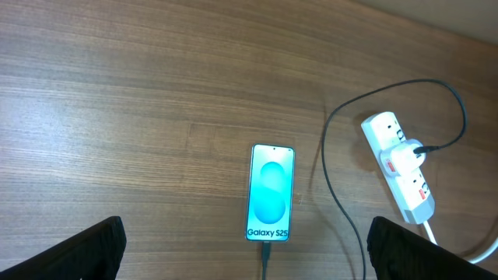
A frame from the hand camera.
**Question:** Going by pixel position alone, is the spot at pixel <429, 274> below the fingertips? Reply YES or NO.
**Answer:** YES.

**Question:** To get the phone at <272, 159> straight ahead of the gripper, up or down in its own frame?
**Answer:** Down.

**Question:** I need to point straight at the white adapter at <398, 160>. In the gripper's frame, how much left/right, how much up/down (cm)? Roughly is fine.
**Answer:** Right: 24cm, then down: 14cm.

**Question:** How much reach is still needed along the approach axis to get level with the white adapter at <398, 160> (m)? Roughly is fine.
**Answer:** About 0.28m.

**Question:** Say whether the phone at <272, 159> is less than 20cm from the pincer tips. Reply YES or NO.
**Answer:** NO.

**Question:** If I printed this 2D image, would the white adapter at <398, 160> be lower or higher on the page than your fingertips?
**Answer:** Higher.

